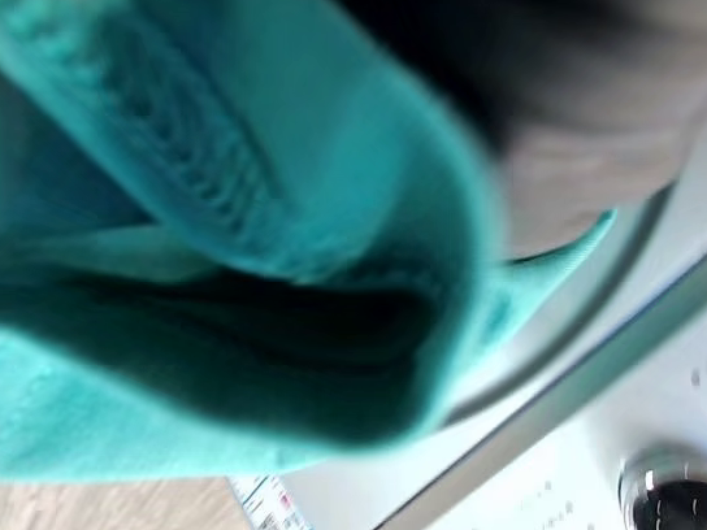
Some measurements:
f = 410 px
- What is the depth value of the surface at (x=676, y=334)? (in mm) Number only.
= 189
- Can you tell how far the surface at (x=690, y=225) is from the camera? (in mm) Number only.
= 187
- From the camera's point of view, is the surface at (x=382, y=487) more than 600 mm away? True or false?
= False
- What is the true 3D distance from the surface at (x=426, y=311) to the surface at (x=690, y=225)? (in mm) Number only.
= 189
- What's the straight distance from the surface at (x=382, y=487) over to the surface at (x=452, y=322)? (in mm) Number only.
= 262
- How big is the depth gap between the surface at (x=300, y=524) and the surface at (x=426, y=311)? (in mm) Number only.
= 259
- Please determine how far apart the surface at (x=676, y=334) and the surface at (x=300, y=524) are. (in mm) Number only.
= 301
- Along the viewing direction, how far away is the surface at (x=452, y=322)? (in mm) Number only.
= 64
